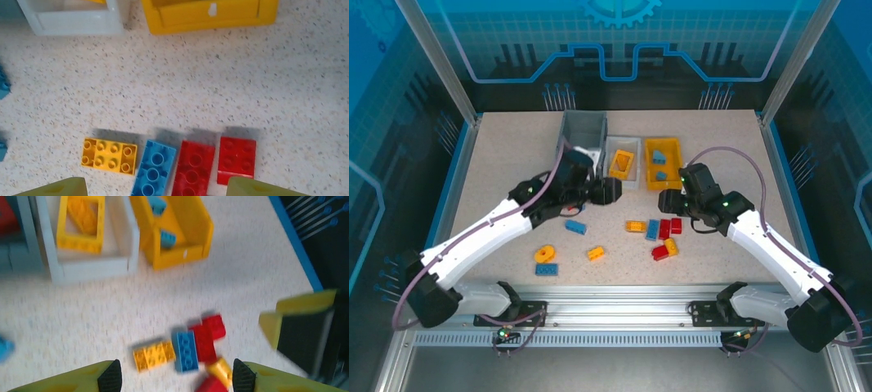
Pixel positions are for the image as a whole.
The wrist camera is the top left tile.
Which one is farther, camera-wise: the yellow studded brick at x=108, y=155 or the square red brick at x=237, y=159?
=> yellow studded brick
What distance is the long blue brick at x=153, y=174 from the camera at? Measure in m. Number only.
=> 0.240
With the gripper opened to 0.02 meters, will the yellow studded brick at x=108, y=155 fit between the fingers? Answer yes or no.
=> No.
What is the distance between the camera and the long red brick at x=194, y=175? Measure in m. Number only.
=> 0.226
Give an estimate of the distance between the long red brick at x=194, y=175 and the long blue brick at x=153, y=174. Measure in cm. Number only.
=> 4.1
